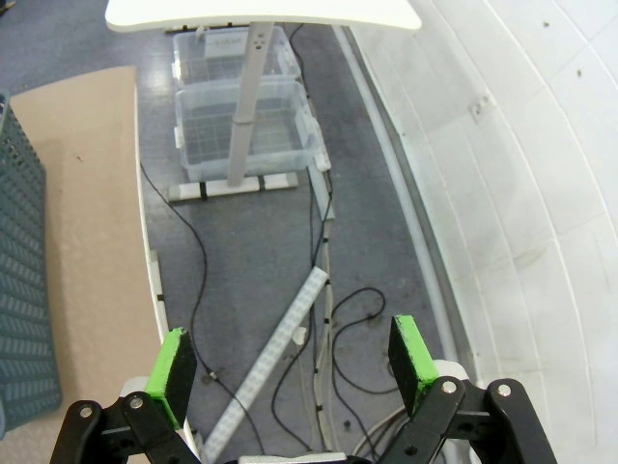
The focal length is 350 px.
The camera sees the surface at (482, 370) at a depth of 121.0 cm.
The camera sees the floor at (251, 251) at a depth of 126.6 cm.
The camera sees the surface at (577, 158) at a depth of 73.5 cm.
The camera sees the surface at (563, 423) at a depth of 82.2 cm.
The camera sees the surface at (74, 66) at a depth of 134.0 cm.
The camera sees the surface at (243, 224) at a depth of 129.2 cm.
